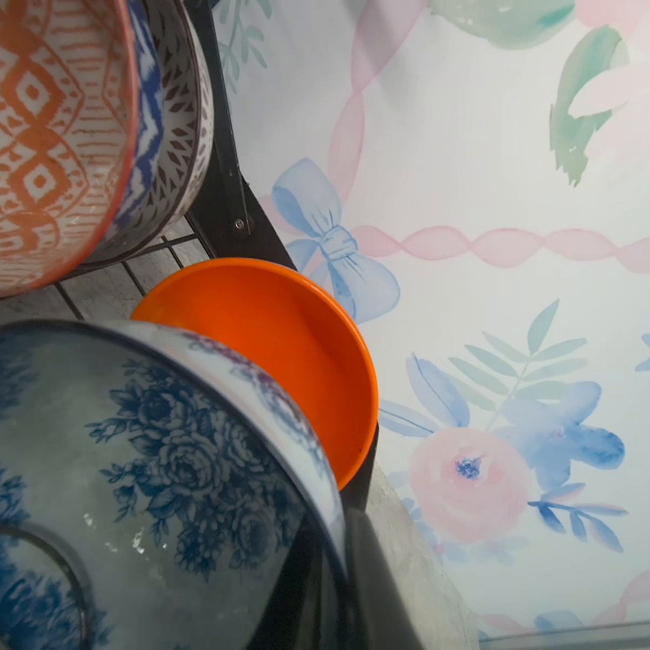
**Question:** After a horizontal flip of this frame, like a selfie preview, where would the orange-patterned bowl near x=0, y=86 appear: right or left?
Options: right | left
**Answer:** right

**Question:** Suppose the lens faces south horizontally: is the orange-patterned bowl near x=0, y=86 more to the east or west of the image centre?
Options: east | west
**Answer:** east

**Question:** Is the blue floral bowl near x=116, y=436 closer to the left or right edge of the photo?
Options: right | left
**Answer:** left

